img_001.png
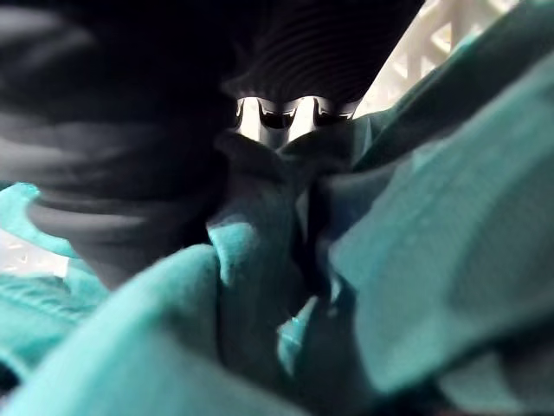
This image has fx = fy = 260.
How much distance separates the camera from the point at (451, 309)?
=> 4.1 cm
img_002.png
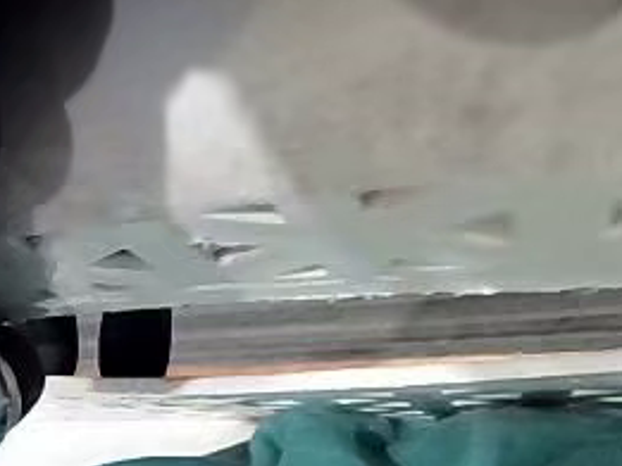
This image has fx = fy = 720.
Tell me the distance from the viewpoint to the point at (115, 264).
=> 7.9 cm
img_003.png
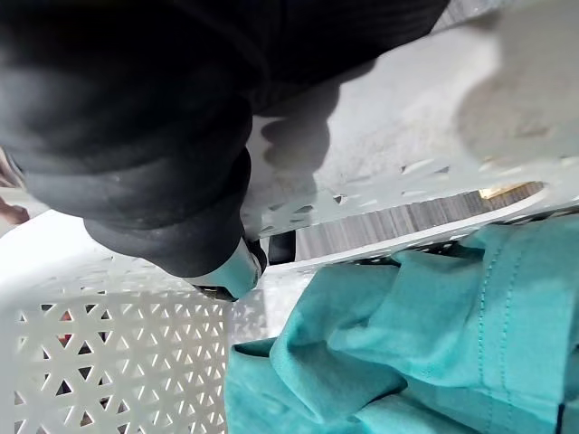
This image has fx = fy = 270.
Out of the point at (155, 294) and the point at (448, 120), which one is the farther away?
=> The point at (155, 294)
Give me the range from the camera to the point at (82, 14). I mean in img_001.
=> 2.8 cm
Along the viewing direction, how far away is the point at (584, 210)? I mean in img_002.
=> 7.5 cm
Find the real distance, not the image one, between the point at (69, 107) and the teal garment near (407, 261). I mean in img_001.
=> 5.6 cm
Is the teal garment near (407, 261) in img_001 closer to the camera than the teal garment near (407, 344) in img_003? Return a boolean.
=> True
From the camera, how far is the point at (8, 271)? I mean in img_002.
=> 7.6 cm
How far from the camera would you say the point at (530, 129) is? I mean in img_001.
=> 3.8 cm
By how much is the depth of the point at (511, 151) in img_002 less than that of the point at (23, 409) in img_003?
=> 7.8 cm
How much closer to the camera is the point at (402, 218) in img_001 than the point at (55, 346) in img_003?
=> 11.6 cm
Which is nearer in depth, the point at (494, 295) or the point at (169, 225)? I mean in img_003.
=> The point at (169, 225)
